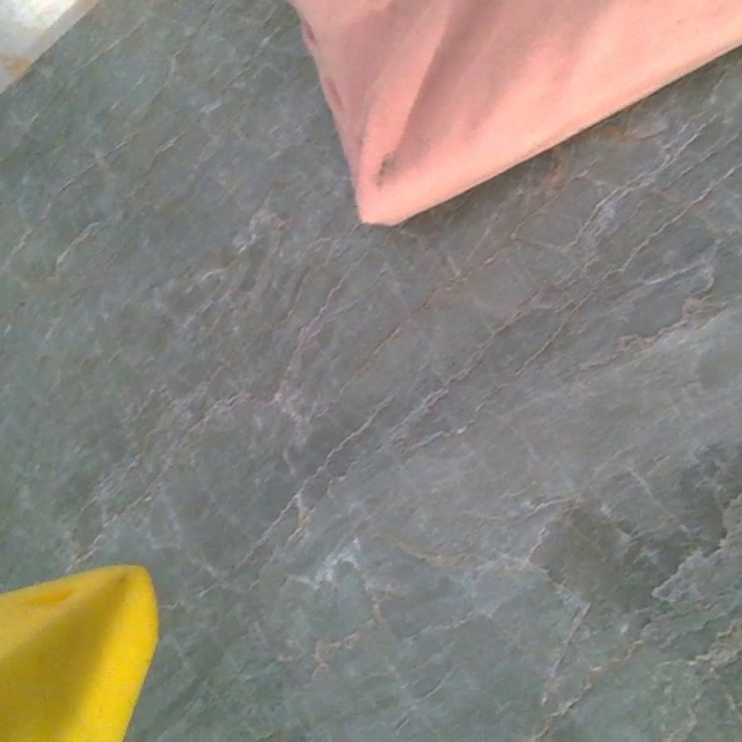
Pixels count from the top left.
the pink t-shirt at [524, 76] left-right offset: right 2 centimetres
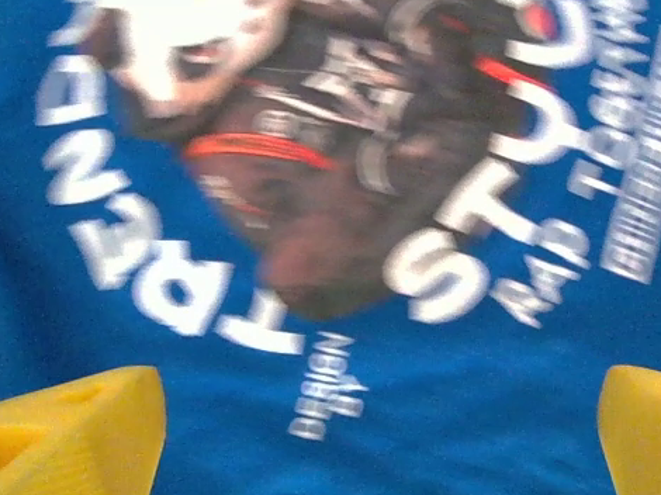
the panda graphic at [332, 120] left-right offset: left 2 centimetres
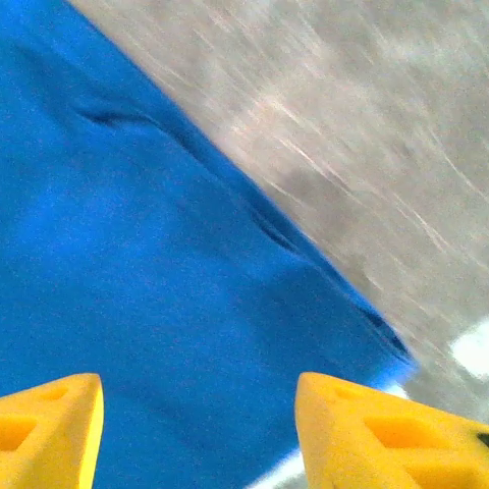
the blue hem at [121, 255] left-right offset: left 3 centimetres
